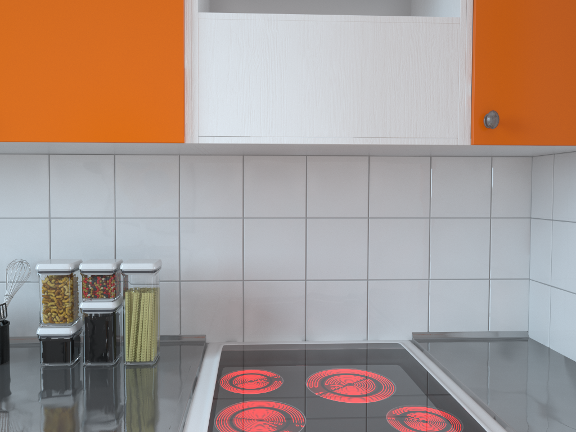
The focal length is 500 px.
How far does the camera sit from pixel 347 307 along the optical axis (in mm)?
1497

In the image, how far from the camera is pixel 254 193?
1.47m

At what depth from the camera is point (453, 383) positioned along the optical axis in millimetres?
1163

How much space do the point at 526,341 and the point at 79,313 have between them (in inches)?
50.3

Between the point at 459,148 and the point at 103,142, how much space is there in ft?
2.75

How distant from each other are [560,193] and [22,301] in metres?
1.55

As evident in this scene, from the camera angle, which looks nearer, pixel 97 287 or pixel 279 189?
pixel 97 287

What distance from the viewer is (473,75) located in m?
1.13

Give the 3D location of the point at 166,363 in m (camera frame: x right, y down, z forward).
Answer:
(-0.27, 0.39, 1.28)

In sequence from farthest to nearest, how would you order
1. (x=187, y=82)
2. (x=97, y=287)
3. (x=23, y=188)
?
1. (x=23, y=188)
2. (x=97, y=287)
3. (x=187, y=82)

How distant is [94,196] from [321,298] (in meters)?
0.73

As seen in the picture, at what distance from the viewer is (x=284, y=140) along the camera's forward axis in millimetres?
1123

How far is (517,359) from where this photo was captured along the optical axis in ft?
4.33

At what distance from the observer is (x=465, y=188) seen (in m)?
1.50

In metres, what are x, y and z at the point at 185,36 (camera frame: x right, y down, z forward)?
(-0.19, -0.39, 1.10)

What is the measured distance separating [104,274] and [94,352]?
20 cm

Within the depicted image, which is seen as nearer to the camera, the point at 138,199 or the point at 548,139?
the point at 548,139

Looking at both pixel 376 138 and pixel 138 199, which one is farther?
pixel 138 199

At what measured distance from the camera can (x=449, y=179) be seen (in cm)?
150

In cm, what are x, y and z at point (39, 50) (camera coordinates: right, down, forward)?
(-51, -35, 108)

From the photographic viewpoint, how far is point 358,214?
1.49 metres

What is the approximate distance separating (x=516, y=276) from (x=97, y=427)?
1.24m

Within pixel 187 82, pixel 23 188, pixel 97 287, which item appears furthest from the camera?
pixel 23 188
